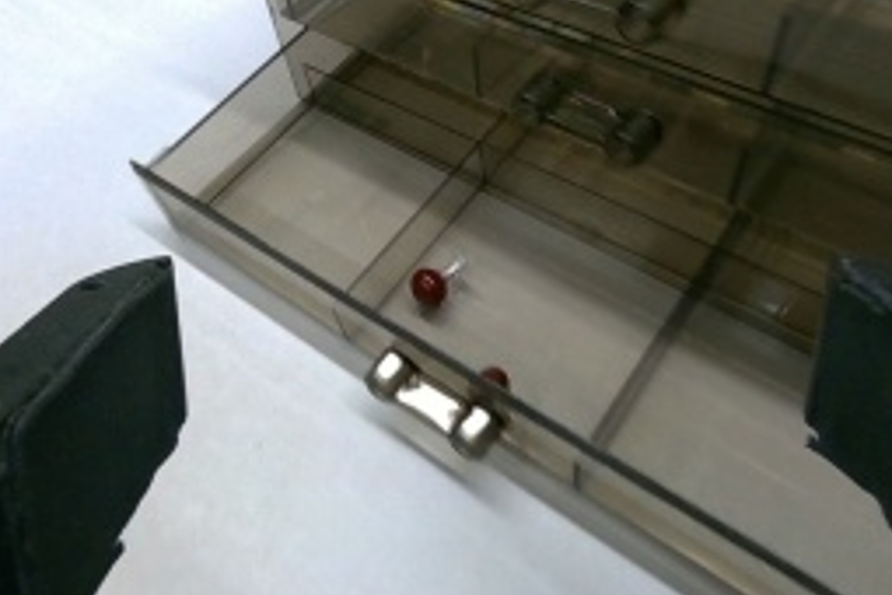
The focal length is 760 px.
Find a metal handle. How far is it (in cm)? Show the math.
Pixel: (470, 425)
Edges: (374, 363), (491, 441)
Size in the image = sqrt((491 - 374)**2 + (441 - 363)**2) = 141 px
Physical size ~ 3.3 cm
Depth = focal length * physical size / size in the image = 760 * 3.3 / 141 = 17.8 cm
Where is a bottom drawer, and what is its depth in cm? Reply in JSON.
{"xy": [351, 180], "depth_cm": 24.7}
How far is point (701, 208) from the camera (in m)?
0.186
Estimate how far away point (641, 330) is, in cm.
20.1
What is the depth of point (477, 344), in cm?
20.4
